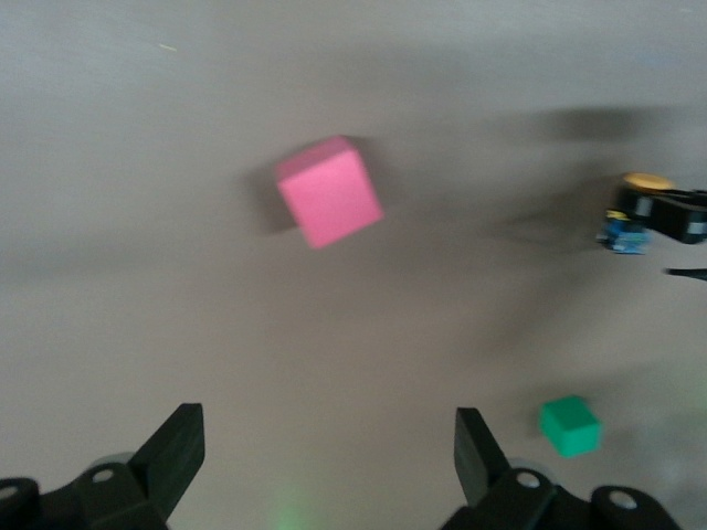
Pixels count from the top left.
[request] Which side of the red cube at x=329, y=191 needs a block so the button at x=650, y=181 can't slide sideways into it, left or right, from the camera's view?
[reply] right
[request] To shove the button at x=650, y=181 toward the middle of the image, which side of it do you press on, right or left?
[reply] right
